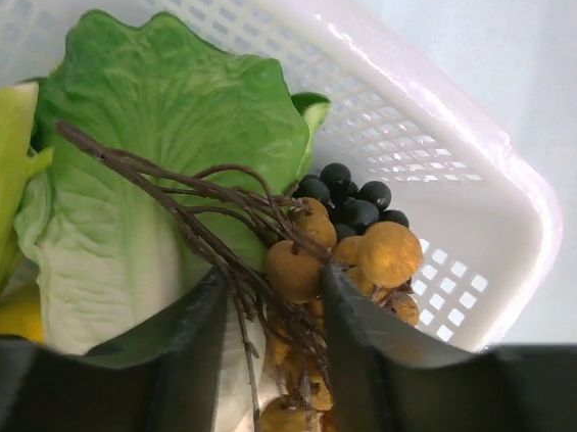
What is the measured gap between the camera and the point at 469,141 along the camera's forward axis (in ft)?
0.544

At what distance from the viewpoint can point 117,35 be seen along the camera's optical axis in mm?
148

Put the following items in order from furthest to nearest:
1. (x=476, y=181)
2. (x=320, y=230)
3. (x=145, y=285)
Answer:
(x=476, y=181)
(x=320, y=230)
(x=145, y=285)

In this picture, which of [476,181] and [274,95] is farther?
[476,181]

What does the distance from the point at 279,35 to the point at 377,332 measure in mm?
118

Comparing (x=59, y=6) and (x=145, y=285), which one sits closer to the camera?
(x=145, y=285)

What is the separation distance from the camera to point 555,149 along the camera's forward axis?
299mm

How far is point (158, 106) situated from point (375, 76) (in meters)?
0.081

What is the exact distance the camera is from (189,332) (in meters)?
0.083

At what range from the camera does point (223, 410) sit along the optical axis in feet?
0.457

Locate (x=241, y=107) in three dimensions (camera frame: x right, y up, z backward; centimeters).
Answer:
(-1.8, 4.0, -14.6)

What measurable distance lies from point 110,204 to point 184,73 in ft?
0.181

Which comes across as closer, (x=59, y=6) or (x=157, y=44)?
(x=157, y=44)

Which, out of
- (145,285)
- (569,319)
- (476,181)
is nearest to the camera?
(145,285)

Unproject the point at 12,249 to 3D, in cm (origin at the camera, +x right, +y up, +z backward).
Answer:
(-11.0, -1.3, -15.4)

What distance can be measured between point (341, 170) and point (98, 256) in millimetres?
126

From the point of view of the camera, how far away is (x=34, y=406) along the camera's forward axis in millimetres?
34

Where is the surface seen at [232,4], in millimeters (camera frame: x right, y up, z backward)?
(-21, 79, -147)

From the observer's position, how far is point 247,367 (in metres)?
0.142

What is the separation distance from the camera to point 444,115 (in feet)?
0.522

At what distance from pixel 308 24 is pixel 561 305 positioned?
348 millimetres

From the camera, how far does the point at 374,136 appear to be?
7.91 inches

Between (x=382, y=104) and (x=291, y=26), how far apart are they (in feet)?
0.163
